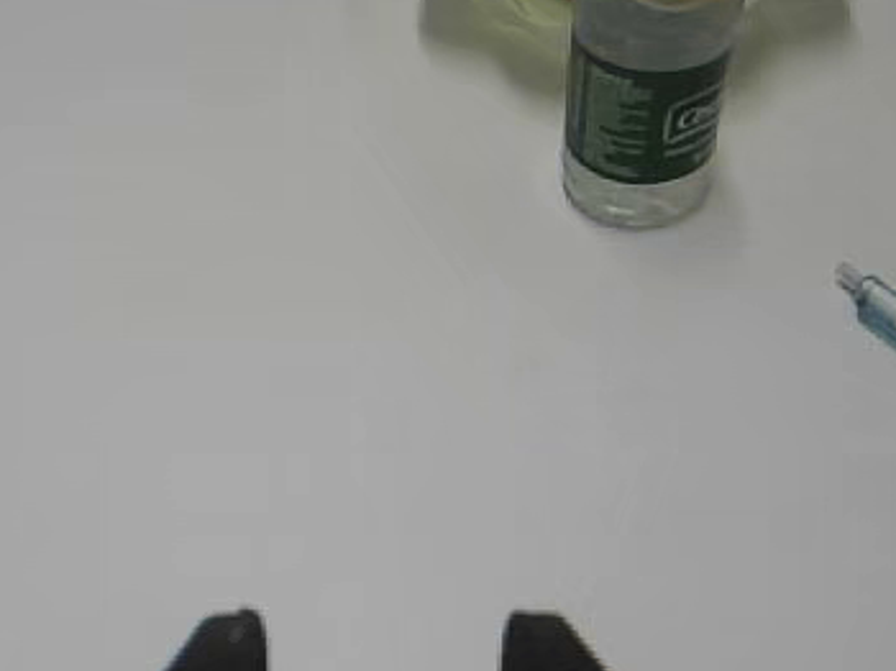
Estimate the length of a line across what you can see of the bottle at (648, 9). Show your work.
True span ~ 5.7 cm
Endpoints: (573, 5), (739, 16)
Span in pixels = sqrt((739 - 573)**2 + (16 - 5)**2) = 166 px
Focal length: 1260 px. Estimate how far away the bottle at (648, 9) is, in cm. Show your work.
Depth = focal length * true span / span in pixels = 1260 * 5.7 / 166 = 43.3 cm
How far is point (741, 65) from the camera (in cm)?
56.6
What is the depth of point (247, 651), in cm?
10.9
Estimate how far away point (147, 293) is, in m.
0.493
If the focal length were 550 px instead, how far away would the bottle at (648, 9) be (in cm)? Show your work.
Depth = focal length * true span / span in pixels = 550 * 5.7 / 166 = 18.9 cm
